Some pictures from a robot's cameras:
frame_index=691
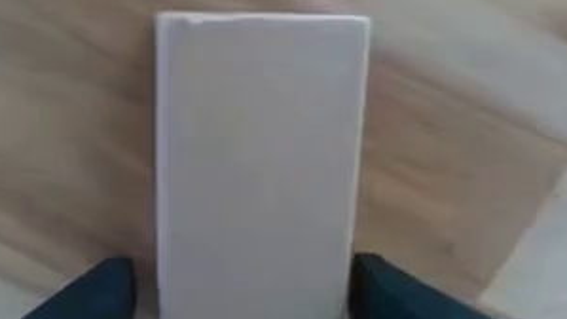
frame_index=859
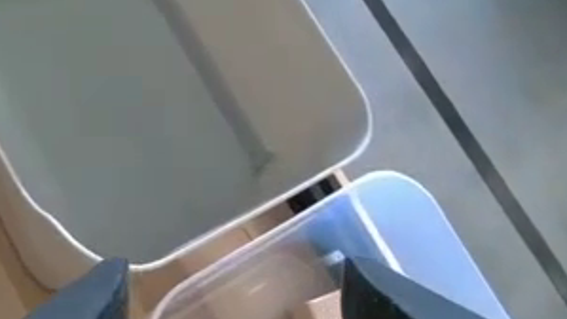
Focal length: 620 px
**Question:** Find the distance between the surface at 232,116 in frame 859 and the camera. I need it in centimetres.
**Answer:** Maybe 31.3 centimetres.

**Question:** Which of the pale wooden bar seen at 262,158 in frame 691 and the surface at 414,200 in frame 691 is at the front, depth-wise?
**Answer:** The nearer one is the pale wooden bar seen at 262,158 in frame 691.

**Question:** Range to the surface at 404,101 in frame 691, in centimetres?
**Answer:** Maybe 10.8 centimetres.

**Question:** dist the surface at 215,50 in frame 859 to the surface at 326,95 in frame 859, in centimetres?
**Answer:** About 7.1 centimetres.

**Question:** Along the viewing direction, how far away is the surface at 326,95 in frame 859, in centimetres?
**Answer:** About 27.0 centimetres.

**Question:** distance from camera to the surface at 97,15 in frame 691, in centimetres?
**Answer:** It's roughly 9.4 centimetres from the lens.

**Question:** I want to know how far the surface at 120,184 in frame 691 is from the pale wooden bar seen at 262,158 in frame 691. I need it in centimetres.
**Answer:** Roughly 2.7 centimetres.

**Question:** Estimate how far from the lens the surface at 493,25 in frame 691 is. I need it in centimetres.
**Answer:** I'd say 10.7 centimetres.

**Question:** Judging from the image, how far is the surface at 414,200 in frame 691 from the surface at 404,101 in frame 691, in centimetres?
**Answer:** Roughly 1.8 centimetres in a straight line.

